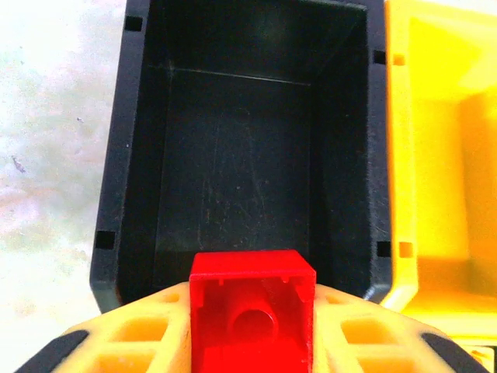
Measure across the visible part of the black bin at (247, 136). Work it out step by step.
Real size ≈ 11.8 cm
Opposite edges: (107, 155), (384, 150)
Size in pixels = √((384 - 107)² + (155 - 150)²) = 277 px
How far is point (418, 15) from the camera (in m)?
0.15
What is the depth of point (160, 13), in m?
0.15
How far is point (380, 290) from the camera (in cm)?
12.8
